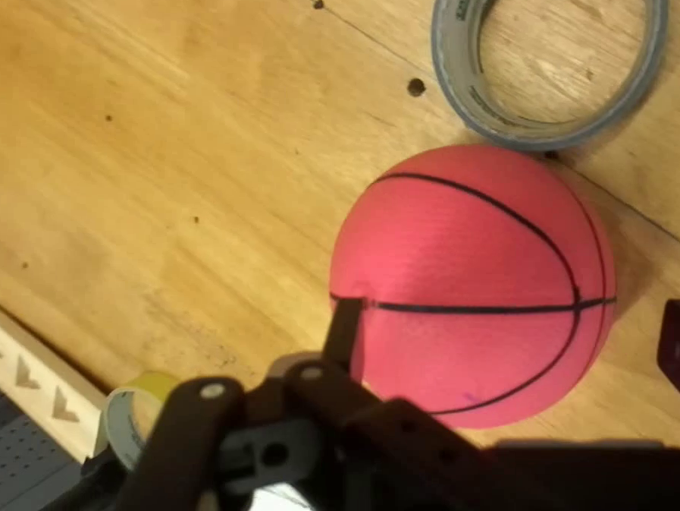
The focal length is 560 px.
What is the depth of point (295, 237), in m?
0.344
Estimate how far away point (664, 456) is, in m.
0.094
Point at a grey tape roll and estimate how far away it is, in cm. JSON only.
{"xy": [476, 111], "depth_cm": 23.6}
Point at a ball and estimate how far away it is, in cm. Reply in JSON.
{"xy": [472, 255], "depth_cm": 18.5}
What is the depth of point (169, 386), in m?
0.414
